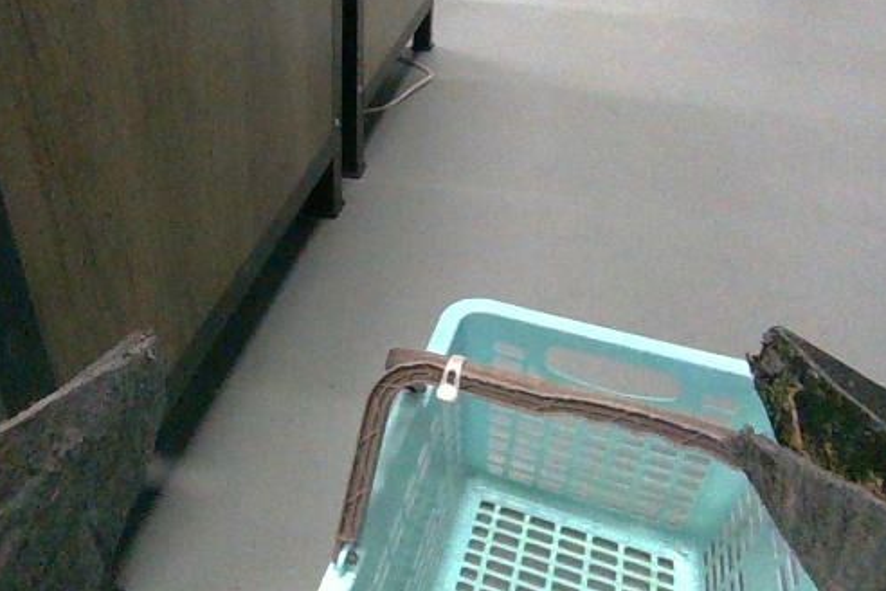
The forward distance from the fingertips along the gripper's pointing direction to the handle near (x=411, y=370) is 209 millimetres.
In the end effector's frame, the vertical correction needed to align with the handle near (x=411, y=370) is 204 millimetres down.
